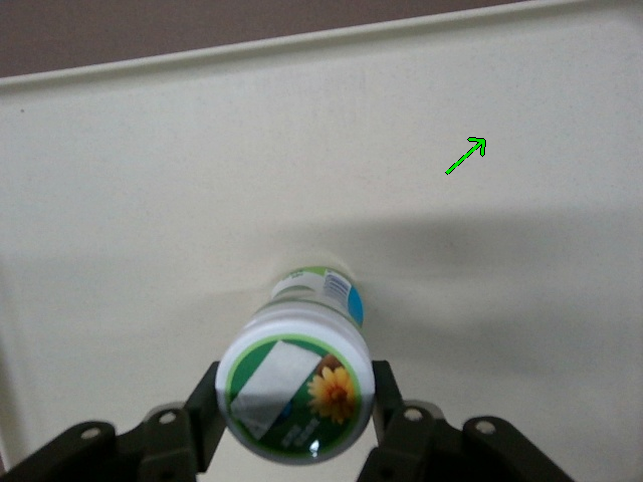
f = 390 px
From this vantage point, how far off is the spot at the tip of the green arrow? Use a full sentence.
The range from the camera to the spot at the tip of the green arrow is 0.191 m.
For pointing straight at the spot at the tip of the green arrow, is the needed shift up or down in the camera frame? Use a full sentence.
To line up on the spot at the tip of the green arrow, the camera view shows the gripper should go up.
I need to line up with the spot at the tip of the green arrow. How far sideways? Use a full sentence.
The sideways correction needed to align the end effector with the spot at the tip of the green arrow is 0.087 m to the right.
